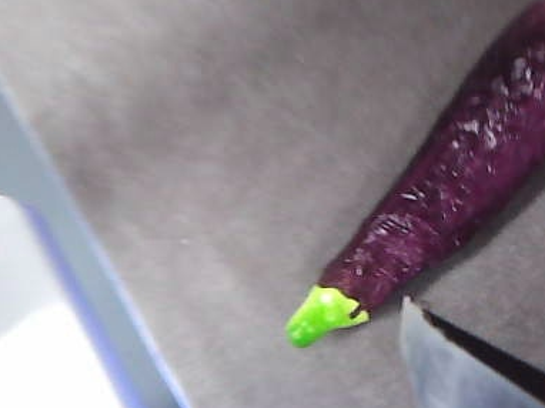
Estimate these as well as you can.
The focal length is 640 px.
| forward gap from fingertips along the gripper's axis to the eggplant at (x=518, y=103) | 11.8 cm |
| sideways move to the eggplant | right: 12.1 cm |
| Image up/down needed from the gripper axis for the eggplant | up |
